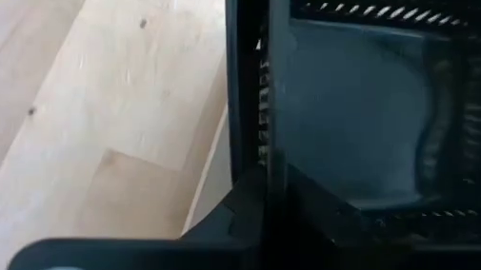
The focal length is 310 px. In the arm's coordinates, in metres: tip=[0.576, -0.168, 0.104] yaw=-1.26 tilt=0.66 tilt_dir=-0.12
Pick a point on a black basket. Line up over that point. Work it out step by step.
Black basket: pixel (273, 73)
Going straight down, the gripper lands at: (213, 183)
Error right in the picture ≈ -0.011 m, after correcting for the viewing angle (in raw pixels, the point is right of the landing spot)
Error up in the picture ≈ 0.025 m
Picture right, in the arm's axes = (cos(yaw), sin(yaw)) = (cos(-1.26), sin(-1.26)) = (0.306, -0.952)
Picture up, in the arm's axes = (-sin(yaw), cos(yaw)) = (0.952, 0.306)
Move = error right × picture right + error up × picture up = -0.011 × (0.306, -0.952) + 0.025 × (0.952, 0.306) = (0.020, 0.018) m
Goal = tip + move = (0.576, -0.168) + (0.020, 0.018) = (0.596, -0.150) m
Length of the move = √(0.020² + 0.018²) = 0.027 m
Lined up already (within 0.02 m)? 0.027 ≥ 0.02, so no
